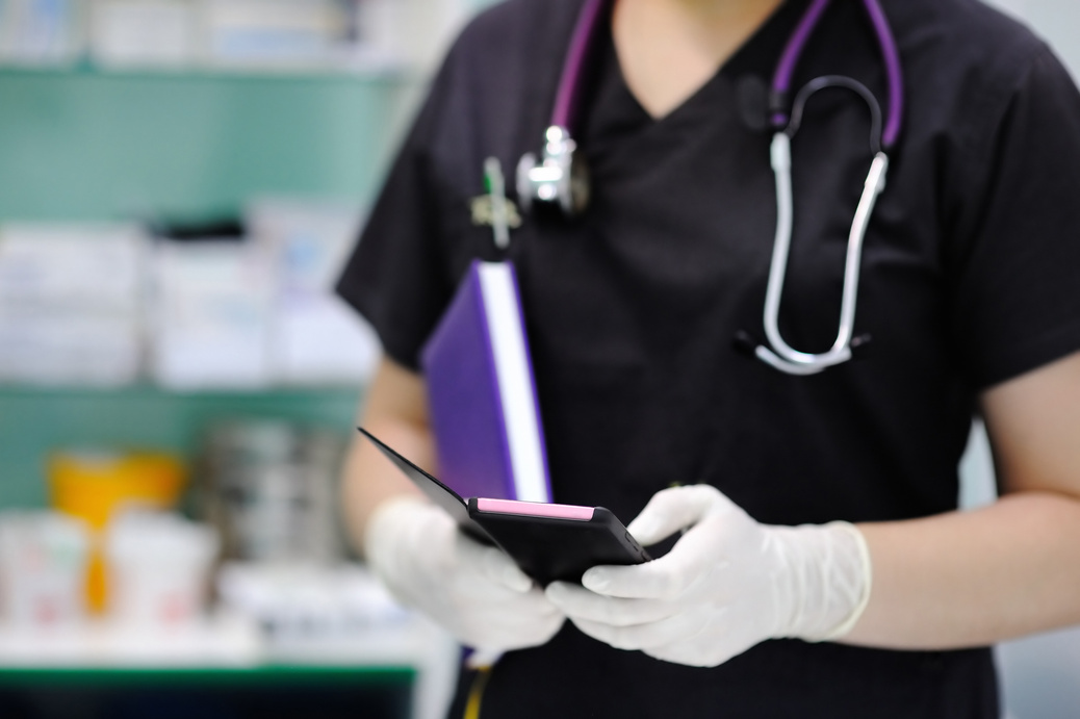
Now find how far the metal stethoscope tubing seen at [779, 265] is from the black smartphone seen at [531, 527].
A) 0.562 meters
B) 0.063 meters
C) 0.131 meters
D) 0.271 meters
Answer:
D)
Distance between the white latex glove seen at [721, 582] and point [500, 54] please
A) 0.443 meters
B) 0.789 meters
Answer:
A)
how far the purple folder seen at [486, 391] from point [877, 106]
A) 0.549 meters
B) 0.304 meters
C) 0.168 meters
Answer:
B)
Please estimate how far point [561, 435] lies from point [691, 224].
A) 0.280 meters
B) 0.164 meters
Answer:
B)
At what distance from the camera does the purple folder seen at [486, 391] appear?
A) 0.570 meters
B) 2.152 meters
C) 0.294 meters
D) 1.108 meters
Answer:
D)
